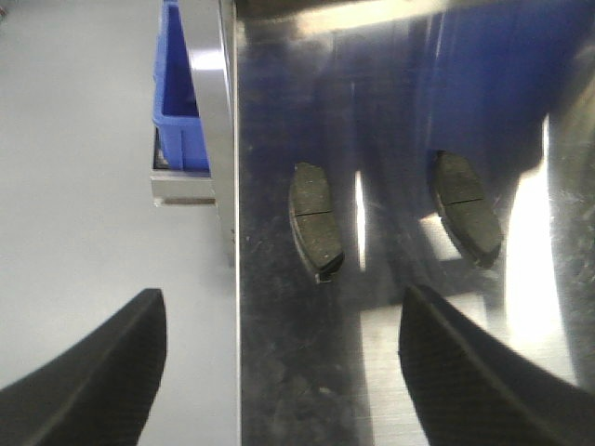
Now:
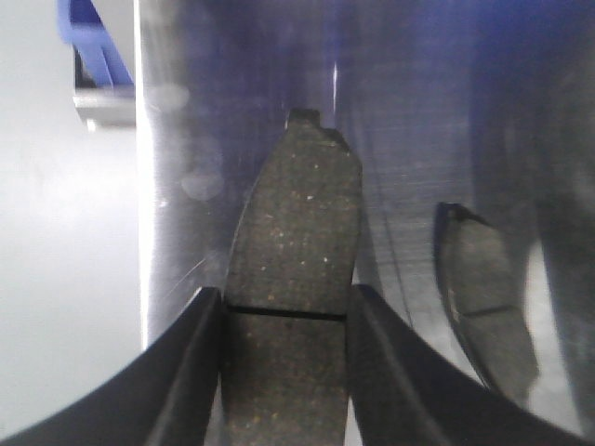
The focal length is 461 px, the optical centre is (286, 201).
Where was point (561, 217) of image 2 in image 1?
[510, 157]
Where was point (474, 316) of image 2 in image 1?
[454, 204]
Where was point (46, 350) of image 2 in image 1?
hidden
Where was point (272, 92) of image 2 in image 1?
[312, 91]
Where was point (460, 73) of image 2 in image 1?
[432, 82]
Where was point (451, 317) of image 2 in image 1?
[439, 209]
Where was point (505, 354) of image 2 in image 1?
[477, 224]
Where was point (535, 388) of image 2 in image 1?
[505, 254]
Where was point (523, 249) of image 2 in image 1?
[486, 174]
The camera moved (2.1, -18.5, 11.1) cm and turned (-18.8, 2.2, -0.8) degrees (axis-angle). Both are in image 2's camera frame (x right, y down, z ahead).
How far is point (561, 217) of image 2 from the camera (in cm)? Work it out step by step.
Same point in image 1: (510, 157)
Lens distortion: small
Without the rotation = (510, 157) rotated by (18.8, -2.2, 0.8) degrees = (509, -1)
Shift in y = -1 - 217 = -218 px
Pixels from centre = -1 - 201 = -202 px
Depth = (focal length * move down - pixels from centre * move ahead) / shift = (461 * (-18.5) - (-202) * 11.1) / (-218) = (-8528.5 - (-2242.2)) / (-218) = -6286.3 / (-218) = 28.8 cm
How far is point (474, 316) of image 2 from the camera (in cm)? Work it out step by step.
Same point in image 1: (454, 204)
Lens distortion: small
Without the rotation = (454, 204) rotated by (18.8, -2.2, 0.8) degrees = (443, 51)
Shift in y = 51 - 316 = -265 px
Pixels from centre = 51 - 201 = -150 px
Depth = (focal length * move down - pixels from centre * move ahead) / shift = (461 * (-18.5) - (-150) * 11.1) / (-265) = (-8528.5 - (-1665)) / (-265) = -6863.5 / (-265) = 25.9 cm
